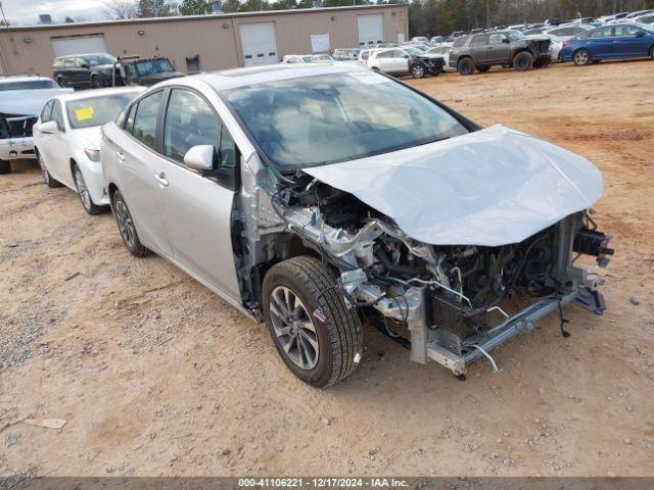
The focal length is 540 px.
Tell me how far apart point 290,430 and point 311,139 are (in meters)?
1.77

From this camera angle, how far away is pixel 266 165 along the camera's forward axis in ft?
10.3

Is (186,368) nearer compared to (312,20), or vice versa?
(186,368)

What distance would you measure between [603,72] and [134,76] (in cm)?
1636

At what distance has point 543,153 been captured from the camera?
10.6ft

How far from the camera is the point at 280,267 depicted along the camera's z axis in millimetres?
3033

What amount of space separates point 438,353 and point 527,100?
13.1m

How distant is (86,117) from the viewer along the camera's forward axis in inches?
291

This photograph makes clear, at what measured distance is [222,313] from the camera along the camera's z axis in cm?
416

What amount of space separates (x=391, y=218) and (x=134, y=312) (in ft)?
8.67

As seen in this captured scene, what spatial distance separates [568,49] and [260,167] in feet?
69.3

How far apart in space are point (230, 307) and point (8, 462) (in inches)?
70.5

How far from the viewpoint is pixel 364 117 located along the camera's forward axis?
3.70 m

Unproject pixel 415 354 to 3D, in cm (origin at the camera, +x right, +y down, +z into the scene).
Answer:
(45, 56, 273)

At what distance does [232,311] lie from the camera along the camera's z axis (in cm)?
417

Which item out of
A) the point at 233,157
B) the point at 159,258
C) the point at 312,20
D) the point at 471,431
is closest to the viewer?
the point at 471,431

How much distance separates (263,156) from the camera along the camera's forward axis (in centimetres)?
319

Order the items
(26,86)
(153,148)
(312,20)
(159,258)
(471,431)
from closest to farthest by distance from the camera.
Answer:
(471,431) → (153,148) → (159,258) → (26,86) → (312,20)

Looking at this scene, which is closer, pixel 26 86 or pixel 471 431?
pixel 471 431

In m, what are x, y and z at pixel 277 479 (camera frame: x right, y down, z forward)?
(-0.24, 1.14, 2.60)

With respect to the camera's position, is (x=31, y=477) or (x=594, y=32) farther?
(x=594, y=32)

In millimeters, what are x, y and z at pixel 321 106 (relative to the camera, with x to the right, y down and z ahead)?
(-38, -948, 3674)

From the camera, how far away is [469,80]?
20828mm
